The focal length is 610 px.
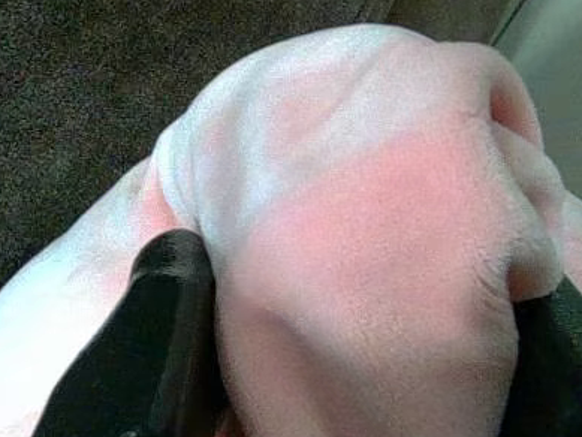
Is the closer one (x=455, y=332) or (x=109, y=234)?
(x=455, y=332)

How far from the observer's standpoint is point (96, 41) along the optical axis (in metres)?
0.144

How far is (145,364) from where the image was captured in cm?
6.4

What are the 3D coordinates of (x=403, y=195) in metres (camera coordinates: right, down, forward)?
(0.012, -0.002, 0.066)

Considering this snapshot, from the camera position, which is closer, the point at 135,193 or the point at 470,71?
the point at 470,71

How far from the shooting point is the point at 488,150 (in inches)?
2.57

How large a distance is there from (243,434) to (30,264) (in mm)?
105

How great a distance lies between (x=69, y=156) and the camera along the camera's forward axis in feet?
0.515

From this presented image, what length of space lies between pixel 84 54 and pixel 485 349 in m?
0.120

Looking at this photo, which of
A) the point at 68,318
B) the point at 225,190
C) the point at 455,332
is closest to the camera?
the point at 455,332

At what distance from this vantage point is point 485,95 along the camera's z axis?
0.241 ft

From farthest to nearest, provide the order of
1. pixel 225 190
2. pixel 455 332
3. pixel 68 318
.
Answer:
pixel 68 318
pixel 225 190
pixel 455 332

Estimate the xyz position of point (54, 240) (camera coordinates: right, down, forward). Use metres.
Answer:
(-0.064, 0.006, 0.164)

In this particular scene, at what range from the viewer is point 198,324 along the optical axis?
6.9cm

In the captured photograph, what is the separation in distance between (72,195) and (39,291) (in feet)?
0.092

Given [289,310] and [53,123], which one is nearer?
[289,310]

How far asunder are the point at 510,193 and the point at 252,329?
0.032 metres

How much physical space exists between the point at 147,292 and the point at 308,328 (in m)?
0.022

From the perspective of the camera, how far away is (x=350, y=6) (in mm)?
201

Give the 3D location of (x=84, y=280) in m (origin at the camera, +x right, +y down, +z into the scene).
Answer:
(-0.048, 0.015, 0.142)

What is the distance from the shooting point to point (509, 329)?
0.209ft

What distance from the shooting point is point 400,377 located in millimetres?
62

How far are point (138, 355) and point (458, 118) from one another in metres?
0.043
